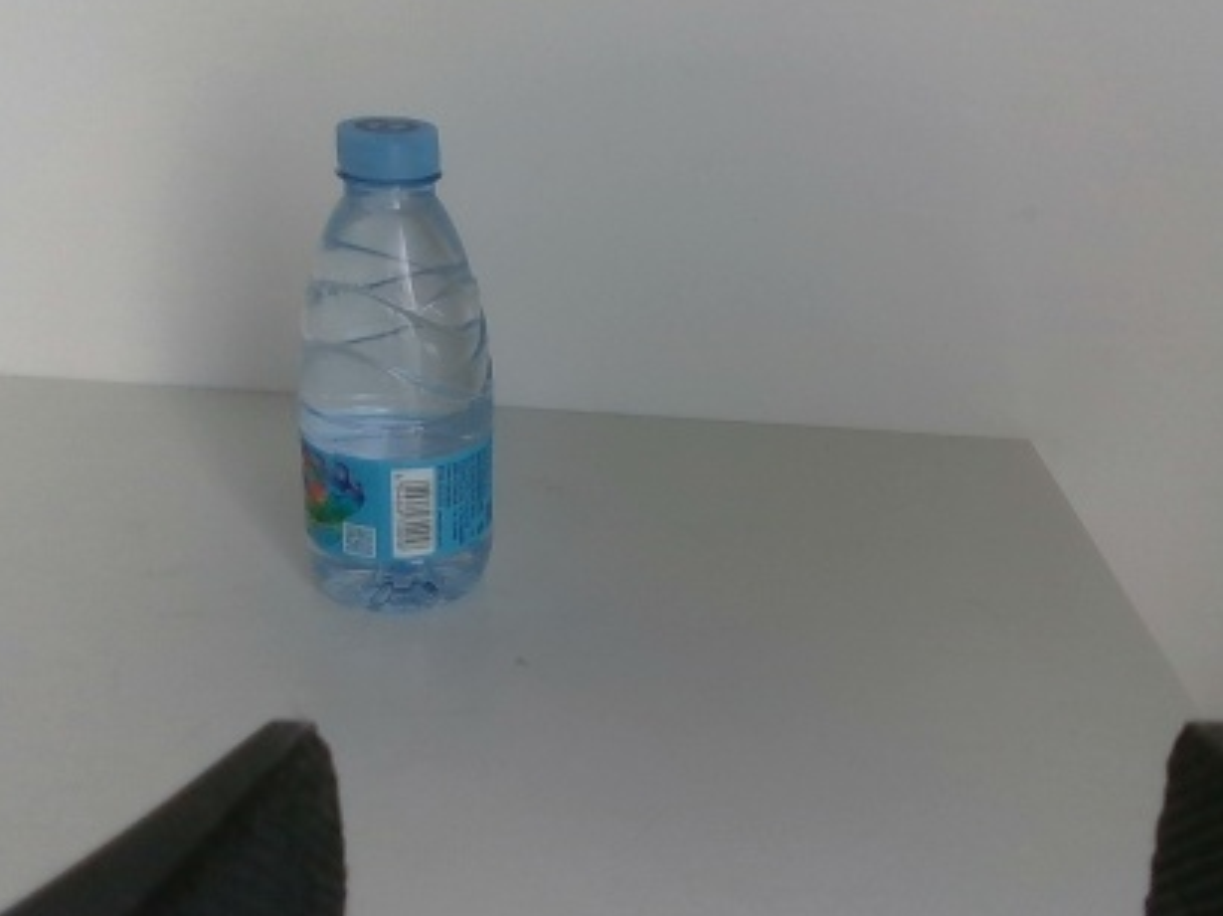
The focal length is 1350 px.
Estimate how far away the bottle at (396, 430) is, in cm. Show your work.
Actual size: about 17.1 cm
Opposite edges: (396, 120), (396, 610)
Apparent size = 610 - 120 = 490 px
Distance from the camera = focal length * actual size / apparent size = 1350 * 17.1 / 490 = 47.1 cm
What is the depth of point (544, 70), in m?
0.602
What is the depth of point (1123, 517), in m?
0.705
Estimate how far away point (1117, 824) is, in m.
0.414
